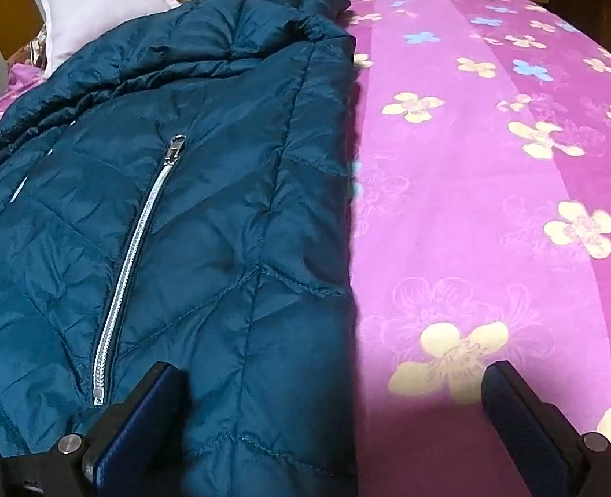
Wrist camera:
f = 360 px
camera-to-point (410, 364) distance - 11.7 cm
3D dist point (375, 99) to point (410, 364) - 18.4 cm
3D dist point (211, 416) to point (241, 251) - 6.6 cm
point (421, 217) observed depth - 15.7 cm
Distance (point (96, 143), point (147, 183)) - 8.7 cm
